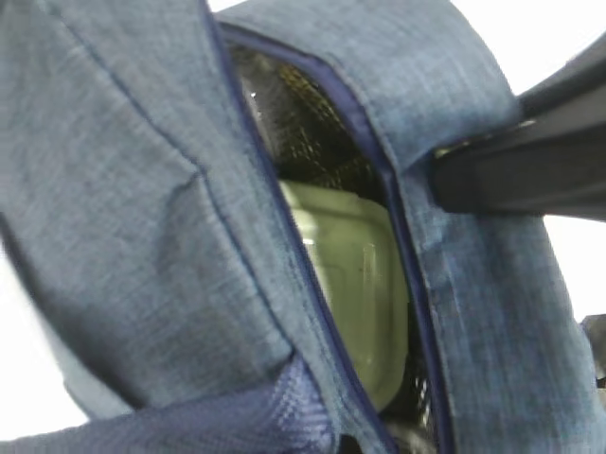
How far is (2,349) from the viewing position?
0.790ft
